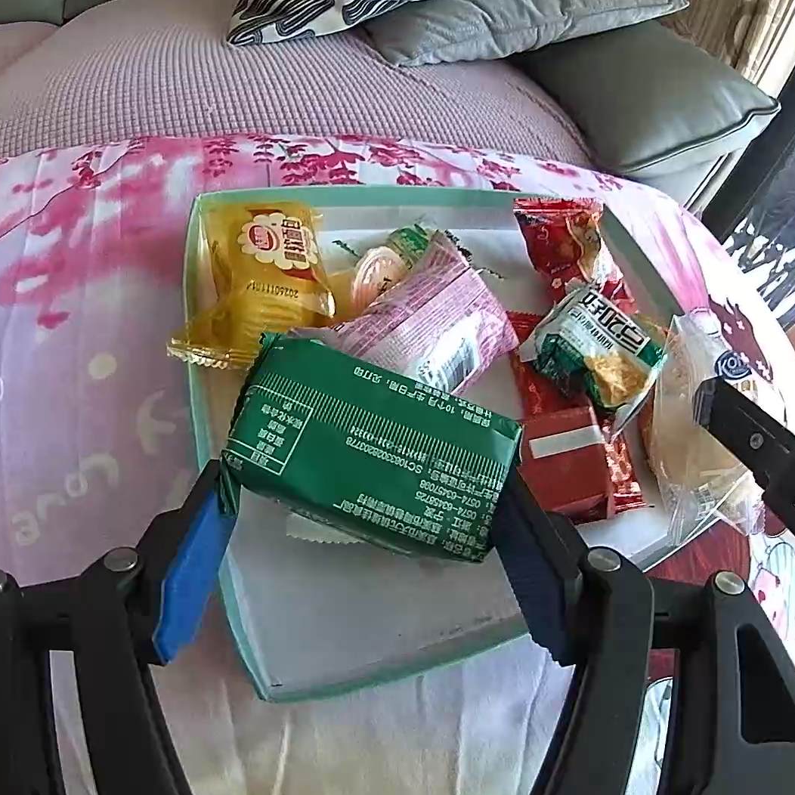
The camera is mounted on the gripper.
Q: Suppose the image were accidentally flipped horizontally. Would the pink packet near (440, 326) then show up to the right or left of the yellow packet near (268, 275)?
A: left
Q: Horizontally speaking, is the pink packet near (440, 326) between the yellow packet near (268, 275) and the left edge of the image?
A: no
